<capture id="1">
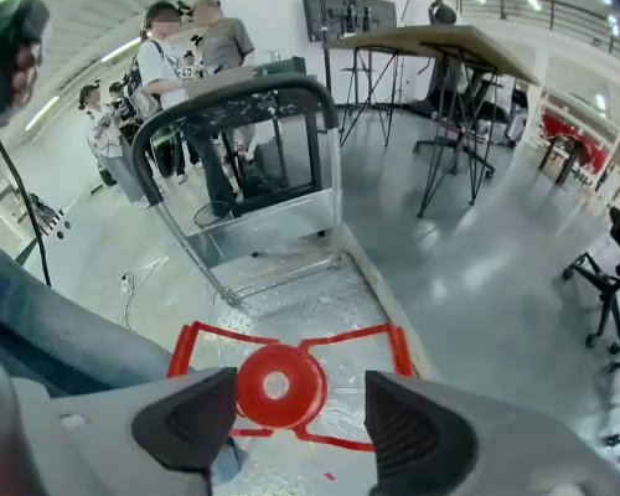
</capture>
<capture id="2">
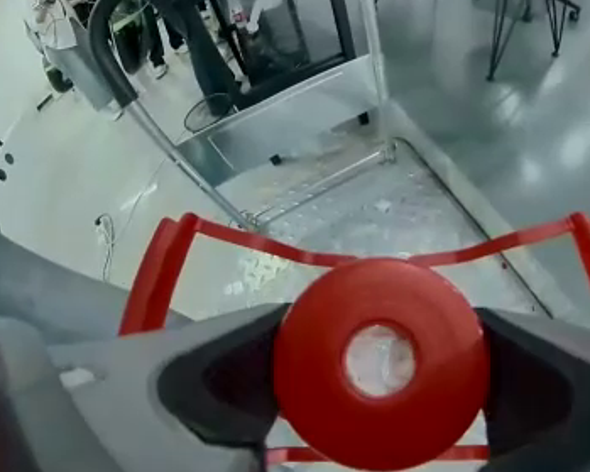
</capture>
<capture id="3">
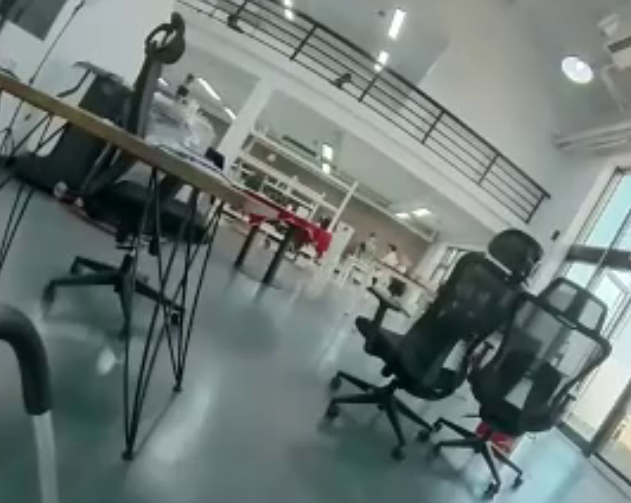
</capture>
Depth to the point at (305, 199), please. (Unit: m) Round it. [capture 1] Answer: 0.55 m
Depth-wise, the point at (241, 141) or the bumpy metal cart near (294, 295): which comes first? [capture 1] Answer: the bumpy metal cart near (294, 295)
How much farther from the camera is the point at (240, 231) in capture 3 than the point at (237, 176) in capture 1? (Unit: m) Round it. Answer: 4.34 m
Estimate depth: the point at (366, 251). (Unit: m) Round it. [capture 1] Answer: 0.71 m
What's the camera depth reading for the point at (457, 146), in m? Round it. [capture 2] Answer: 0.54 m
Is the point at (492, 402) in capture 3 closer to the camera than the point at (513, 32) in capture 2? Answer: no
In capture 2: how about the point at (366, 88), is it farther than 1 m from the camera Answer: no
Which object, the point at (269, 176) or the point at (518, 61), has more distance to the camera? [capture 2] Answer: the point at (269, 176)
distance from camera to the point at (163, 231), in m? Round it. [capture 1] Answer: 1.52 m
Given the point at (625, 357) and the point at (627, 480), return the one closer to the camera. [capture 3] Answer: the point at (627, 480)
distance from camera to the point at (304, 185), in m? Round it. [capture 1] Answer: 0.98 m
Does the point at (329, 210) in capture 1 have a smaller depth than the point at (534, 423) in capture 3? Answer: yes
